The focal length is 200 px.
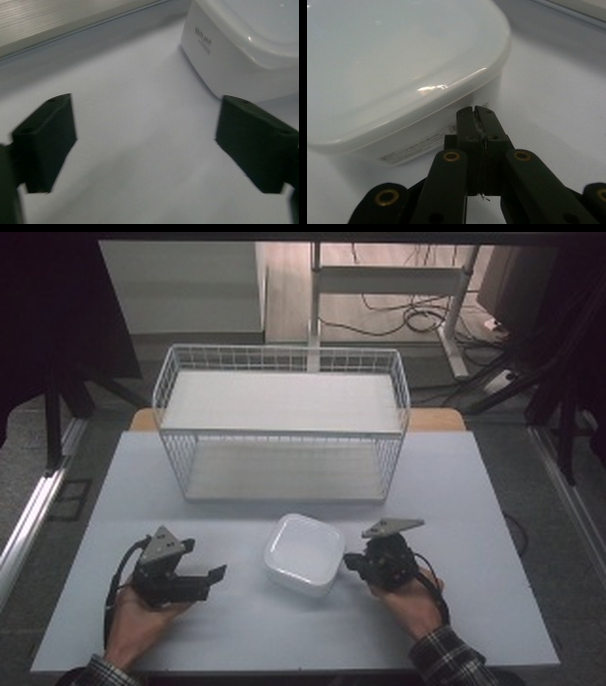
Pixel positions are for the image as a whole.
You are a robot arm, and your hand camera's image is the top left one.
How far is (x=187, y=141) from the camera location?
0.16 metres

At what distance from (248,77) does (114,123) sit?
106 mm

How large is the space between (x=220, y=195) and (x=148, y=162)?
54 millimetres

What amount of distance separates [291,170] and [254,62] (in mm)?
87

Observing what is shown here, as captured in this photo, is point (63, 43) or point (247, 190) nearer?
point (247, 190)

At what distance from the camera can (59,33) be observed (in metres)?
0.20

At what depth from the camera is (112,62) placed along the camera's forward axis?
19.9 centimetres

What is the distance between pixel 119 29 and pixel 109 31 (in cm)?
1.2

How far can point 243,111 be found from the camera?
0.09 metres

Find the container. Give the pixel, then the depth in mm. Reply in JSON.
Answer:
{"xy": [261, 46], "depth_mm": 139}

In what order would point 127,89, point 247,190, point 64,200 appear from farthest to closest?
point 127,89, point 247,190, point 64,200

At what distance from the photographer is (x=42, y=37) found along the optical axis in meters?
0.19

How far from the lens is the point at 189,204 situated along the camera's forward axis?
0.14 meters

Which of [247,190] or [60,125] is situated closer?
[60,125]

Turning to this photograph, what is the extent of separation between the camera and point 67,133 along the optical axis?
0.301ft

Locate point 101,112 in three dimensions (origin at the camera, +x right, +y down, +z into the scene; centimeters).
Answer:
(-4.0, 0.0, 16.5)

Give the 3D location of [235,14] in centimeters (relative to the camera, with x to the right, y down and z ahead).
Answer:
(6.3, -7.2, 15.3)

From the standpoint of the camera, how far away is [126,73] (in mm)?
194
